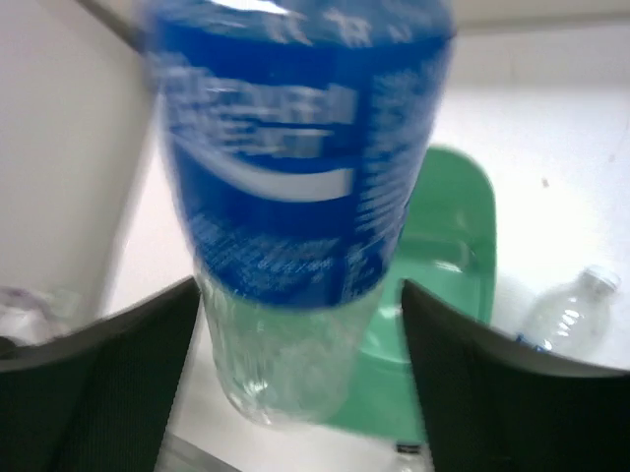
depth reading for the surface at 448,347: 4.0 inches
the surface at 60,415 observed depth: 2.8 inches
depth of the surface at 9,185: 24.9 inches
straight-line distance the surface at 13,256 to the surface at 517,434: 32.1 inches
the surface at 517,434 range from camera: 2.6 inches
